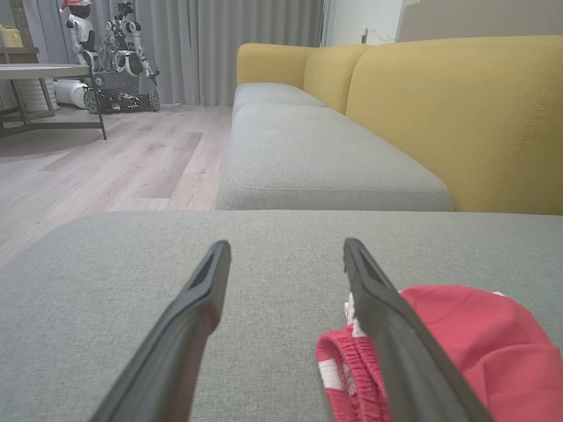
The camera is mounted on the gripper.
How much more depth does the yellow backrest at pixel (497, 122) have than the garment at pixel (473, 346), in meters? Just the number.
0.444
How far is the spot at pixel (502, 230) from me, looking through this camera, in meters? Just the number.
0.413
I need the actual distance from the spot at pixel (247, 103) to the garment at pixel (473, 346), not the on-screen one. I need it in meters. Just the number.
1.611
